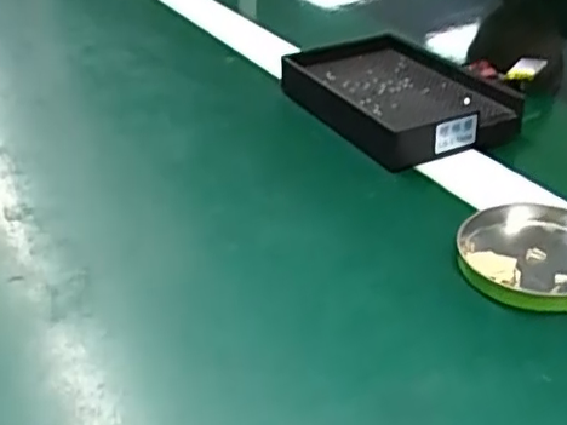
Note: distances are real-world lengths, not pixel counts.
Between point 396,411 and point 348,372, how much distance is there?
2.6 cm

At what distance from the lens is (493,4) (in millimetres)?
1343

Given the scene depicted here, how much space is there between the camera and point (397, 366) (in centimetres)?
27.7

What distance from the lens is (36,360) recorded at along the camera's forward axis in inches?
11.33

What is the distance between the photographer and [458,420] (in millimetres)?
252

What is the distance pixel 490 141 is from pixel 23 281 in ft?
0.859

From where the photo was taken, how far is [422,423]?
252 millimetres

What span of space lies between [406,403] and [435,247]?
0.337ft

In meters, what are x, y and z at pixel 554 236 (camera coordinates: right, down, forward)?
(0.122, 0.011, 0.332)

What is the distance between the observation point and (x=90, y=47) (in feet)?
1.964

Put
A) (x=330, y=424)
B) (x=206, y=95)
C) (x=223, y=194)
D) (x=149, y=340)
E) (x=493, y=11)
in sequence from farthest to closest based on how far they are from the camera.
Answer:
(x=493, y=11) → (x=206, y=95) → (x=223, y=194) → (x=149, y=340) → (x=330, y=424)

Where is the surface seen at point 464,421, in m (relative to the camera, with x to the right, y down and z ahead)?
(0.062, 0.072, 0.251)

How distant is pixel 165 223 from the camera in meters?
0.376

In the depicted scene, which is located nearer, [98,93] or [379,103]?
[379,103]

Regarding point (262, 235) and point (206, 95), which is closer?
point (262, 235)

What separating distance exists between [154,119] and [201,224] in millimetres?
132

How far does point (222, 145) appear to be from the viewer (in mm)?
448

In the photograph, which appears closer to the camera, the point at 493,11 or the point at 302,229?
the point at 302,229

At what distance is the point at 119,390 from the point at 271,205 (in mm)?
141

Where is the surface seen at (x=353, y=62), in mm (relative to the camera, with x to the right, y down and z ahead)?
(48, -103, 500)

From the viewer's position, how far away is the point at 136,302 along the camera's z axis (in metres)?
0.318

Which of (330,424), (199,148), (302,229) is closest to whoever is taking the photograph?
(330,424)

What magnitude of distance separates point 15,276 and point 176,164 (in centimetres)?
12.5
